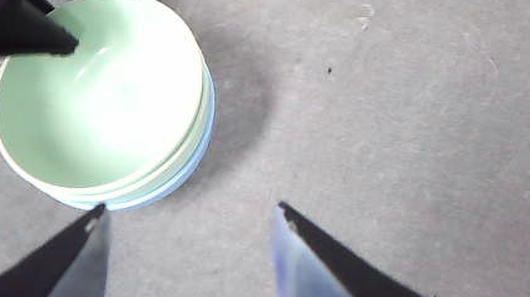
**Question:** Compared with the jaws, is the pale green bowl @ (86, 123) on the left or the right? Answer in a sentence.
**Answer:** The lateral correction needed for the pale green bowl @ (86, 123) is to the left.

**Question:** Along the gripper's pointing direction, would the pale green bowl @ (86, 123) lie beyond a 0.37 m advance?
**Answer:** No.

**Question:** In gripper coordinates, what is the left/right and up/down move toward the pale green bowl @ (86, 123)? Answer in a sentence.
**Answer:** The in-plane displacement from the gripper axis to the pale green bowl @ (86, 123) amounts to 0.076 m to the left and 0.081 m down.

